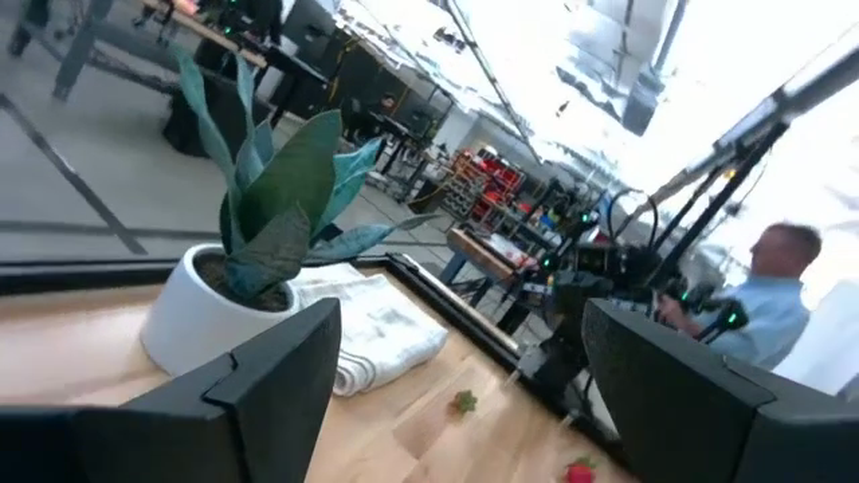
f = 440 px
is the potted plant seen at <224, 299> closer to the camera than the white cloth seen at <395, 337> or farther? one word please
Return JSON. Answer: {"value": "closer"}
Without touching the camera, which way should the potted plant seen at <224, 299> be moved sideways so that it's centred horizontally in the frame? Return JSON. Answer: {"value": "right"}
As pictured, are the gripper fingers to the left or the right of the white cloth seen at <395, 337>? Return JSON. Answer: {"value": "right"}
